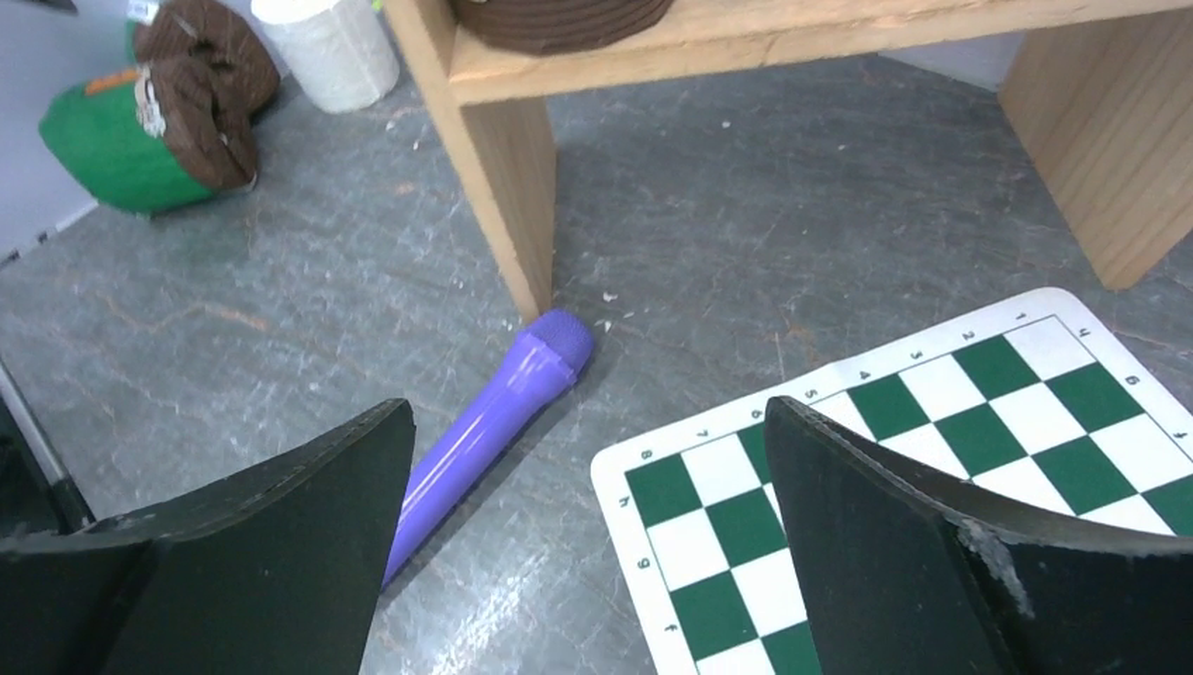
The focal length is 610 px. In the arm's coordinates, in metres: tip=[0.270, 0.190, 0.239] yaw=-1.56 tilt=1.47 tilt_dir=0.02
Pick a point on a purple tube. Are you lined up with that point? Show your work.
Purple tube: pixel (549, 355)
Going straight down, the gripper lands at: (646, 593)
Gap right in the picture ~ -0.052 m
Gap up in the picture ~ 0.133 m
Picture right, in the arm's axes = (cos(yaw), sin(yaw)) = (cos(-1.56), sin(-1.56)) = (0.011, -1.000)
Picture up, in the arm's axes = (-sin(yaw), cos(yaw)) = (1.000, 0.011)
Move = gap right * picture right + gap up * picture up = -0.052 * (0.011, -1.000) + 0.133 * (1.000, 0.011) = (0.132, 0.053) m
Goal = tip + move = (0.270, 0.190) + (0.132, 0.053) = (0.402, 0.243) m
Length of the move = sqrt(0.132**2 + 0.053**2) = 0.142 m
Lined up (within 0.02 m)? 0.142 >= 0.02, so no
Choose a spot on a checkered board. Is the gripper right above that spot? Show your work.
Checkered board: pixel (1008, 394)
Going straight down, the gripper lands at: (646, 593)
Gap right in the picture ~ 0.224 m
Gap up in the picture ~ 0.107 m
Picture right, in the arm's axes = (cos(yaw), sin(yaw)) = (cos(-1.56), sin(-1.56)) = (0.011, -1.000)
Picture up, in the arm's axes = (-sin(yaw), cos(yaw)) = (1.000, 0.011)
Move = gap right * picture right + gap up * picture up = 0.224 * (0.011, -1.000) + 0.107 * (1.000, 0.011) = (0.109, -0.223) m
Goal = tip + move = (0.270, 0.190) + (0.109, -0.223) = (0.379, -0.033) m
Length of the move = sqrt(0.109**2 + (-0.223)**2) = 0.248 m
Lined up (within 0.02 m)? 0.248 >= 0.02, so no
